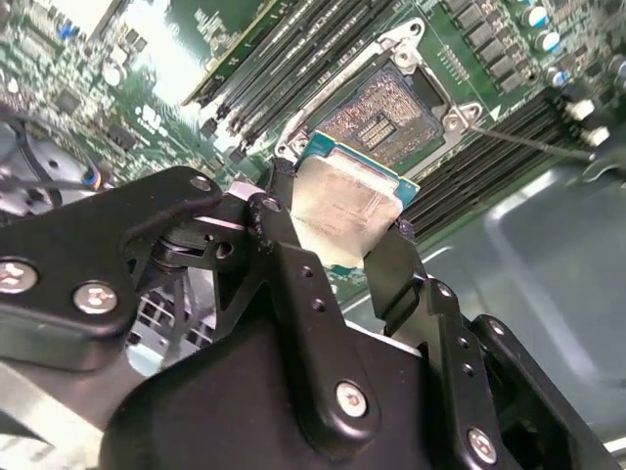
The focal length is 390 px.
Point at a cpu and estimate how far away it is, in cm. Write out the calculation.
Pixel: (337, 202)
Endpoints: (294, 180), (384, 232)
Apparent size = sqrt((384 - 294)^2 + (232 - 180)^2) = 104 px
Physical size ≈ 4.0 cm
Distance from the camera = focal length * physical size / apparent size = 390 * 4.0 / 104 = 15.0 cm
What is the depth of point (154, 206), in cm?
8.7
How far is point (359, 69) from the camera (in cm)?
20.0
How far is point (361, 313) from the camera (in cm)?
28.1
